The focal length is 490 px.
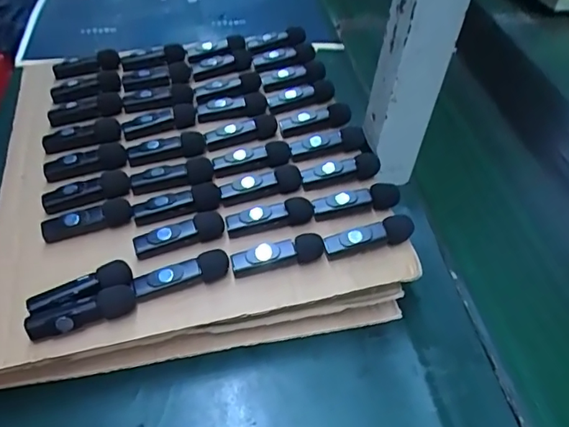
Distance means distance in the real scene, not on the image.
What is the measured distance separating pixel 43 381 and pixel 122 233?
11.3 centimetres

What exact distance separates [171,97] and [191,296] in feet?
0.69

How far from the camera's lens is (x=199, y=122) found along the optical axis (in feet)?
1.46

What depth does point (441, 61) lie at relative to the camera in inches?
14.01

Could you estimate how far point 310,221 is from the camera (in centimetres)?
36.9

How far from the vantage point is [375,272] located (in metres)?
0.34

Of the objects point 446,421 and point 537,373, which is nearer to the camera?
point 446,421

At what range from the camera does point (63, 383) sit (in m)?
0.34

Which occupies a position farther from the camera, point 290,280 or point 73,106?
point 73,106

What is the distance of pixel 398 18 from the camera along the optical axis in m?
0.35

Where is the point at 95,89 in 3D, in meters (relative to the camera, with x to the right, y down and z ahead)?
(-0.180, -0.119, 0.469)

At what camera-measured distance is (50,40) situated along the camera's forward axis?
626 millimetres

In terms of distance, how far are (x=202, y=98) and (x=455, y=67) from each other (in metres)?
0.30

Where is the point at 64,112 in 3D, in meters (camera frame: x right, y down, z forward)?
(-0.201, -0.092, 0.448)

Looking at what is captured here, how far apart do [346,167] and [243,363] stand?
0.17 meters

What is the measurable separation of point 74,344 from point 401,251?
226 millimetres

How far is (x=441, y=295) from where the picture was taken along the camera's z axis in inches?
15.19

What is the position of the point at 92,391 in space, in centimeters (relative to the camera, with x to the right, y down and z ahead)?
(-13.0, 12.2, 33.4)

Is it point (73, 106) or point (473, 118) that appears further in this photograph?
point (473, 118)

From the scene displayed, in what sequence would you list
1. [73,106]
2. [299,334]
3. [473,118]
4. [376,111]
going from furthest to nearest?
[473,118], [73,106], [376,111], [299,334]

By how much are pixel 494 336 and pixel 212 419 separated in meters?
0.22

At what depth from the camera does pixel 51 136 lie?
42.2cm

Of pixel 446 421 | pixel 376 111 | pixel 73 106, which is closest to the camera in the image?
pixel 446 421
